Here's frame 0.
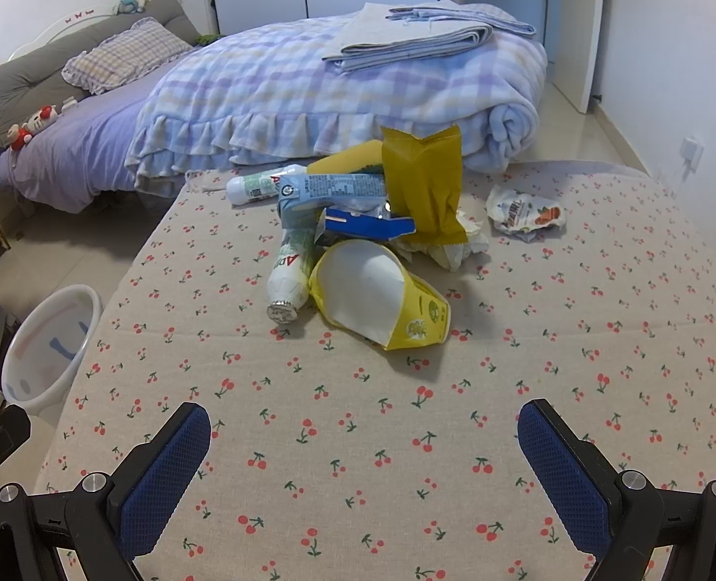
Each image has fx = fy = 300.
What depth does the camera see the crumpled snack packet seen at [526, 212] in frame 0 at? 14 inches
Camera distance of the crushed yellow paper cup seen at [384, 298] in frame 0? 9 inches
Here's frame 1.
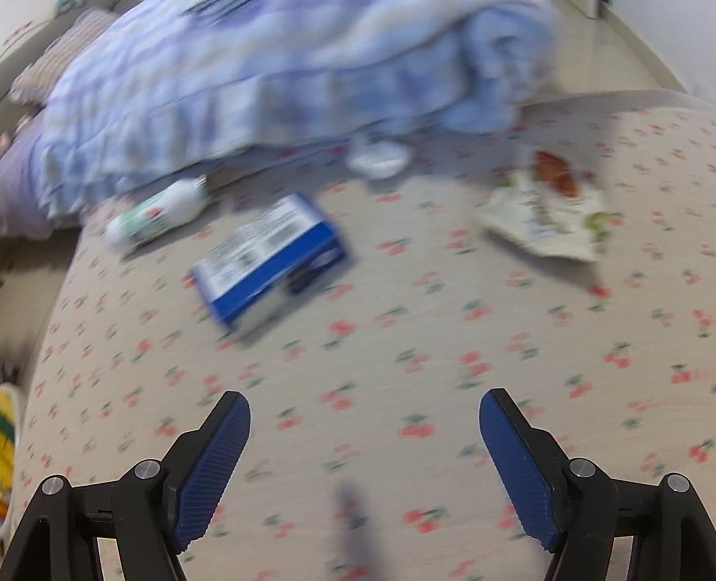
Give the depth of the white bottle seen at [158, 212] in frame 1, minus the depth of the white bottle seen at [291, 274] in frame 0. -2 inches
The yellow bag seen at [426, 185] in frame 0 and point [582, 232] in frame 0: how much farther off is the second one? 5 inches
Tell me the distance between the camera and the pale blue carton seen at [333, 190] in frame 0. 11 inches
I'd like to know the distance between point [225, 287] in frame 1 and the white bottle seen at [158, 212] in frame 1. 5 inches
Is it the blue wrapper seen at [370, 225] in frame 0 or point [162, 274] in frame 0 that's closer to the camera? the blue wrapper seen at [370, 225] in frame 0
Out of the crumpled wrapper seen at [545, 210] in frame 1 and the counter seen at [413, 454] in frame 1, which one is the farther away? the crumpled wrapper
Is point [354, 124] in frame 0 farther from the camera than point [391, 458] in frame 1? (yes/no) yes
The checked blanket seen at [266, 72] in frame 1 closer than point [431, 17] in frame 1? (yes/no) no
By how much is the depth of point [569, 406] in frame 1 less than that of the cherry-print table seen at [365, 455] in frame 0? 3 inches
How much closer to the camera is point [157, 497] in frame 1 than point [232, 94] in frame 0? 14 inches
